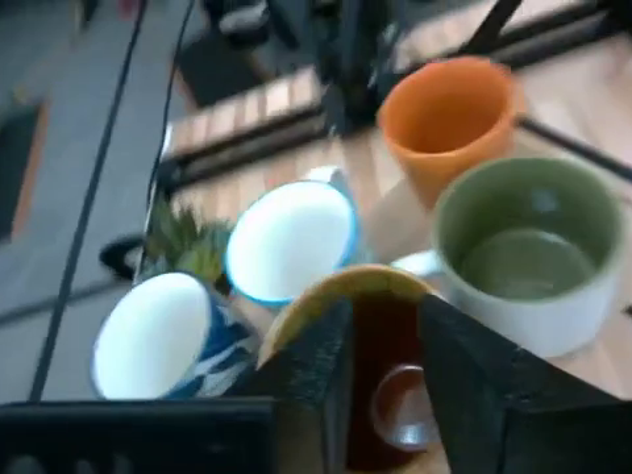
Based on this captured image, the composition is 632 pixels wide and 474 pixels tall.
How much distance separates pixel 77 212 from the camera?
2.275 metres

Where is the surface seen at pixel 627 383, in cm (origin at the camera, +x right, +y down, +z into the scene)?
(26.1, 12.3, 33.5)

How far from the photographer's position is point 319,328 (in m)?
0.086

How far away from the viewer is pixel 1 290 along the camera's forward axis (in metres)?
2.220

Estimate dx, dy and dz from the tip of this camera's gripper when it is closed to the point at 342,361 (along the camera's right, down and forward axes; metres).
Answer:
(-0.013, 0.002, -0.033)

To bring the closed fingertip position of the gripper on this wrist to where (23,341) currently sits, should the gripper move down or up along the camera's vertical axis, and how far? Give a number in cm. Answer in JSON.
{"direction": "down", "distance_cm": 44.6}

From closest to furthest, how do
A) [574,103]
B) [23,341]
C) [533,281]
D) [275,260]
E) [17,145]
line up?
1. [275,260]
2. [533,281]
3. [574,103]
4. [23,341]
5. [17,145]

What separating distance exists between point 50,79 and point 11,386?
2367mm

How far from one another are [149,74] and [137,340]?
2.854 m

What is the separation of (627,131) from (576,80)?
0.100 m

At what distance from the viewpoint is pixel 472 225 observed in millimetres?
303

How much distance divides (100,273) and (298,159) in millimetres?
1651

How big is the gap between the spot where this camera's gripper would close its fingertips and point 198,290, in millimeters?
160

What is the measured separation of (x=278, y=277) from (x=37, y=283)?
2.315 metres

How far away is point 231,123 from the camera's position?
0.748m

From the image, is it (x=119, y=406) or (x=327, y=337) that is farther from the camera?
(x=327, y=337)

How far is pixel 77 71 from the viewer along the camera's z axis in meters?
3.147

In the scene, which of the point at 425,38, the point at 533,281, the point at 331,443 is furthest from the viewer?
the point at 425,38

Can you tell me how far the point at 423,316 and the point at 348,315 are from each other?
0.057ft

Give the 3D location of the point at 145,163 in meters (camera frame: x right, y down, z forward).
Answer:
(-0.867, -0.373, 2.248)

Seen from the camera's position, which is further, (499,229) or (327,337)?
(499,229)

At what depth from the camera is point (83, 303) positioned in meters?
1.927

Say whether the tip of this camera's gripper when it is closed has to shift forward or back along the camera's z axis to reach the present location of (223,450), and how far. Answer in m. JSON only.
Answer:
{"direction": "back", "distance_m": 0.072}

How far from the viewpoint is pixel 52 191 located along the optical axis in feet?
8.148

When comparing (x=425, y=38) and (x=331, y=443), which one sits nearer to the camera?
(x=331, y=443)

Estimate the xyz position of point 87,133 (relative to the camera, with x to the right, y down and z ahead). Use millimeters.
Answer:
(-1363, -619, 2650)

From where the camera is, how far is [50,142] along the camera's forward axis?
9.131 ft
